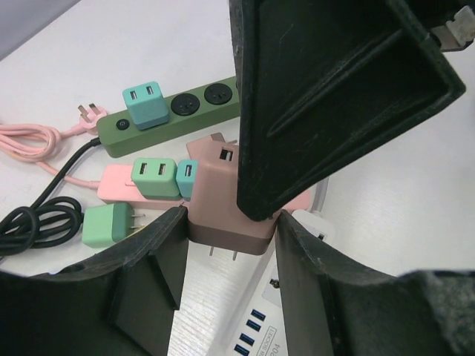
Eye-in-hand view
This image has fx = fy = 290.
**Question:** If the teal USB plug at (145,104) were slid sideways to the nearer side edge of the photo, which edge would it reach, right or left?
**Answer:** left

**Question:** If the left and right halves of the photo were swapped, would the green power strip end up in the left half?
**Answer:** no

